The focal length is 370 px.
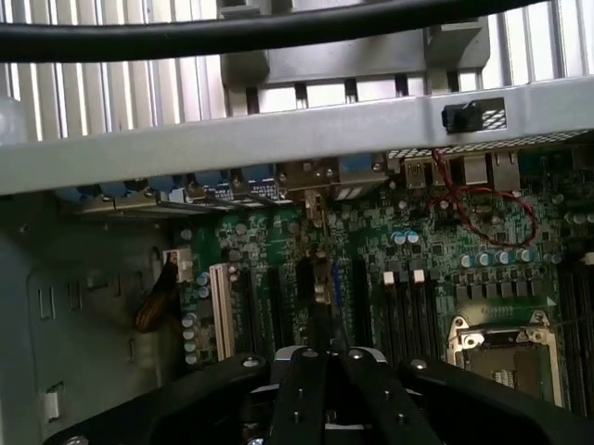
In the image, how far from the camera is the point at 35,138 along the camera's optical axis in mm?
295

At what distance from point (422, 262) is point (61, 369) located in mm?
224

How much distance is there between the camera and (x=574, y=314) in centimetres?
25.5

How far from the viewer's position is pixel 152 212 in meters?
0.197

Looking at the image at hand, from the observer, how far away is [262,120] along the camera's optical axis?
4.59 inches

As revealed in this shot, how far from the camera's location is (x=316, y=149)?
0.117 m

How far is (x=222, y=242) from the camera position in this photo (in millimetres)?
272

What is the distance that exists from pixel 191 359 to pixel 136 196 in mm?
155

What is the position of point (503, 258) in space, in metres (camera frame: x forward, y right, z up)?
(0.254, 0.145, -0.022)

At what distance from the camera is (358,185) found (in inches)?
6.71

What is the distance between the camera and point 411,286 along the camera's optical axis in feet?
0.849

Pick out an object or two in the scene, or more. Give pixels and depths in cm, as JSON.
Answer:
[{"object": "motherboard", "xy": [408, 269], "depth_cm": 26.3}]

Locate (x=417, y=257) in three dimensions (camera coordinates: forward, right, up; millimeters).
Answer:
(264, 87, -22)

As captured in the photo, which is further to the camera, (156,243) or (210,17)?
(210,17)

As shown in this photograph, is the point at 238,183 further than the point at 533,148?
No

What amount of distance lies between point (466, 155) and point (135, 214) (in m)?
0.201

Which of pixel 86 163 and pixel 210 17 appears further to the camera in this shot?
pixel 210 17

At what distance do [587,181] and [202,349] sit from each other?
304 mm
